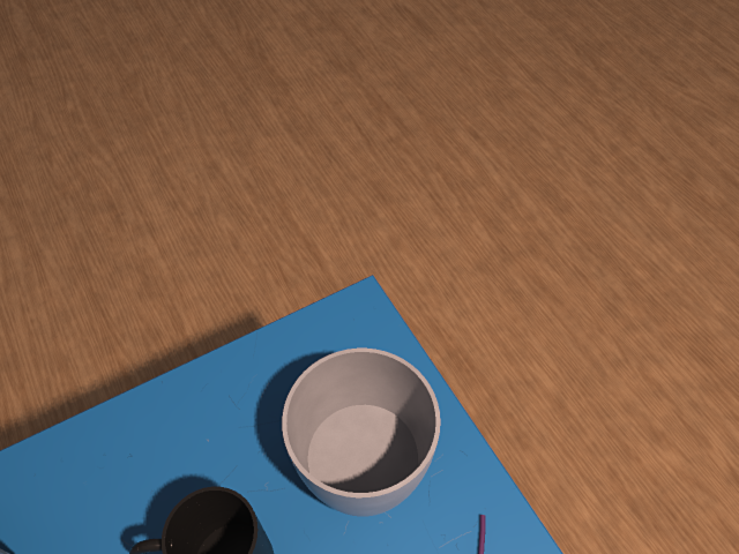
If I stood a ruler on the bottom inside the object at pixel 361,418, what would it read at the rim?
roughly 95 millimetres

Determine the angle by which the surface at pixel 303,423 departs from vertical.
roughly 8°

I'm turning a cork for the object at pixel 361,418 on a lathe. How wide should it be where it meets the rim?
roughly 128 millimetres

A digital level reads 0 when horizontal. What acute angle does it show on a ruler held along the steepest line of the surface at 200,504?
roughly 90°

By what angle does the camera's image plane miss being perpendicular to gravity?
roughly 34°

